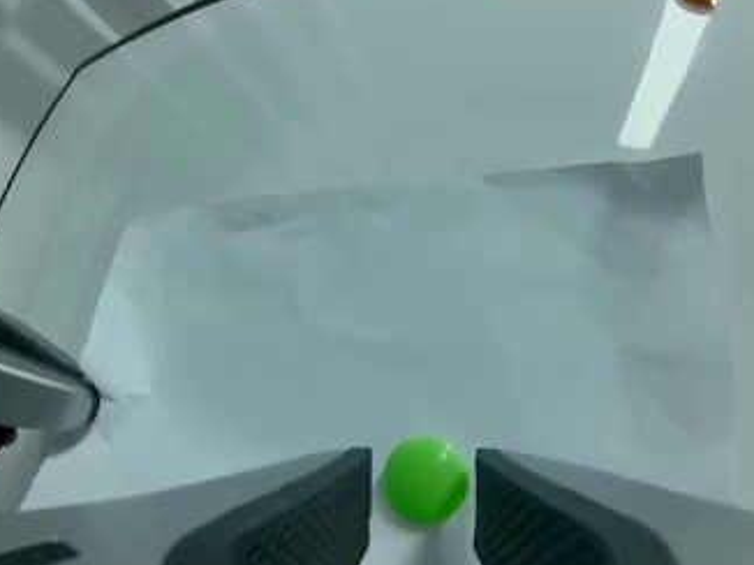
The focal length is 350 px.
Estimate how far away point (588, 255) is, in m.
0.128
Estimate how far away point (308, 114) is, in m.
0.194
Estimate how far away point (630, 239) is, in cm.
12.6
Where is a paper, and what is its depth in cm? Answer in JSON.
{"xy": [540, 311], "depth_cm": 12.6}
